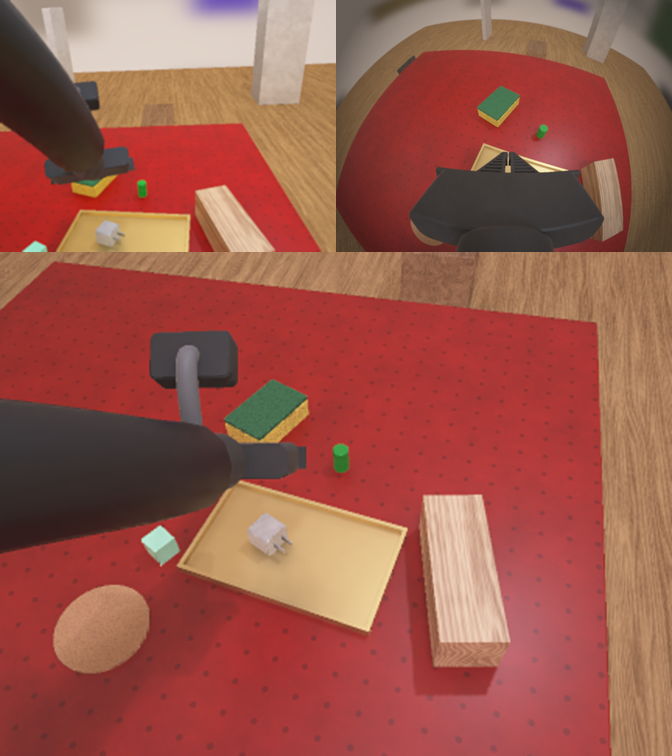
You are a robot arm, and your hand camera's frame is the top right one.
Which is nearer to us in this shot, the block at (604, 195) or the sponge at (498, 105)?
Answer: The nearer to the camera, of the block at (604, 195) and the sponge at (498, 105), is the block.
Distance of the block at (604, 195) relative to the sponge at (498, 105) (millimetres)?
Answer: Taking depth into account, the sponge at (498, 105) and the block at (604, 195) are 302 mm apart.
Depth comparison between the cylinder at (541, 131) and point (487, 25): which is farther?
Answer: Depth comparison of the cylinder at (541, 131) and point (487, 25): the farther is point (487, 25).
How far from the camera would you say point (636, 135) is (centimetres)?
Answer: From the lens, point (636, 135) is about 106.3 cm away.
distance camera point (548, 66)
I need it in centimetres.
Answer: The distance between the lens and point (548, 66) is 46.5 cm.
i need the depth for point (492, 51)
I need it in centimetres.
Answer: The camera is separated from point (492, 51) by 52.1 cm.
